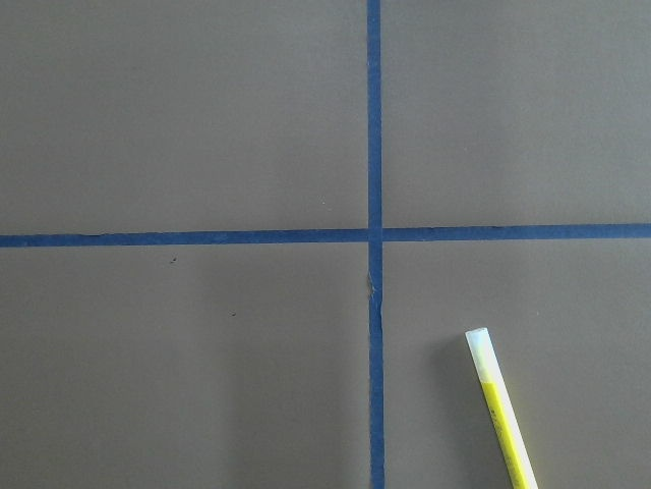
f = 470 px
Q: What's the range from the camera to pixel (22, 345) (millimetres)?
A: About 385 millimetres.
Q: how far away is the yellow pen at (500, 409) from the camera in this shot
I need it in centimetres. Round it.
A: Roughly 33 centimetres.
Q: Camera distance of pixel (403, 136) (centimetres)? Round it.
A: Pixel (403, 136) sits about 36 centimetres away.
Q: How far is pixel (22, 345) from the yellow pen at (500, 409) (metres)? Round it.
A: Estimated: 0.38 metres.
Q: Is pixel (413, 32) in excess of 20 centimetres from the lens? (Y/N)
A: Y
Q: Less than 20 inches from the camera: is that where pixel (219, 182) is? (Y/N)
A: Y
